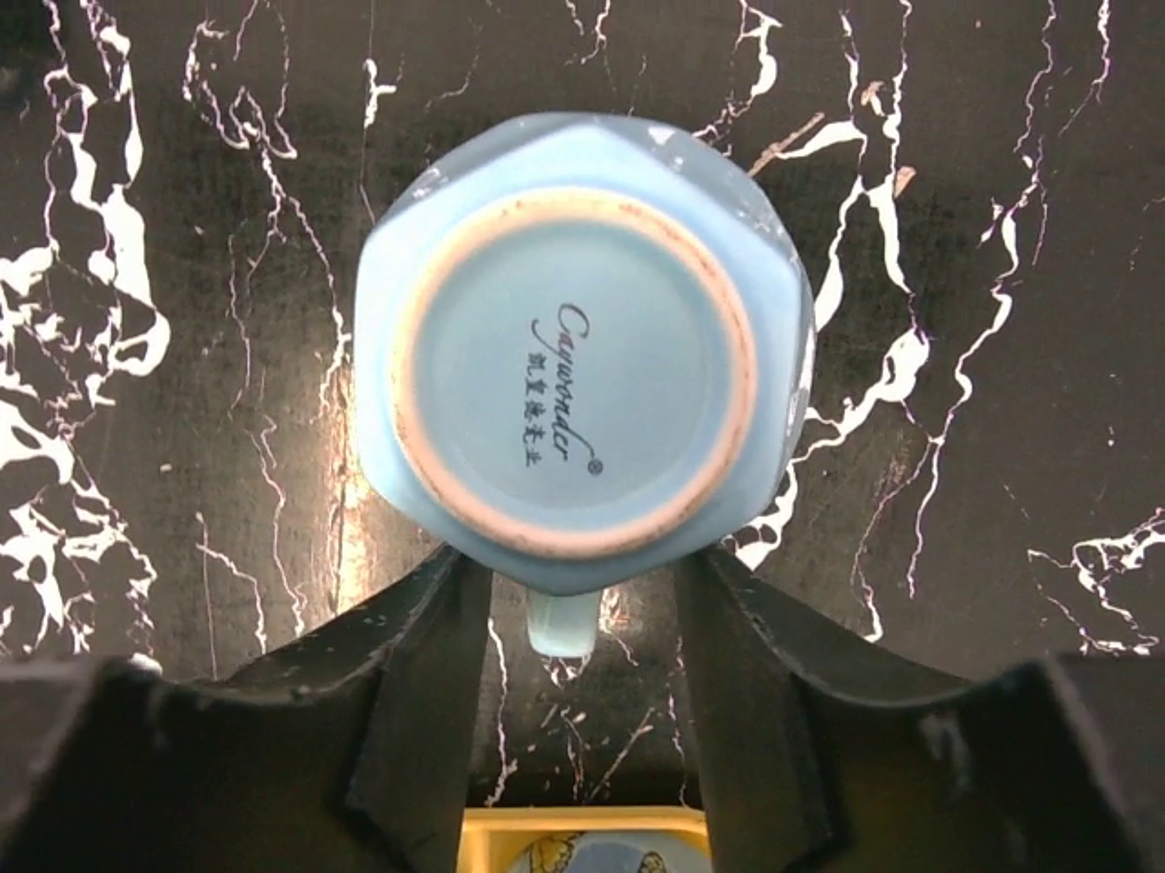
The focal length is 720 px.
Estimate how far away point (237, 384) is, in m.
0.205
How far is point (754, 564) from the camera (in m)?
0.212
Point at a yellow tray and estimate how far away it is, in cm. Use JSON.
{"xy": [496, 835], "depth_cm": 22.8}
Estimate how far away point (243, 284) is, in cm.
19.8
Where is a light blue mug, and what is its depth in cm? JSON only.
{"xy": [585, 301], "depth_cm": 9.3}
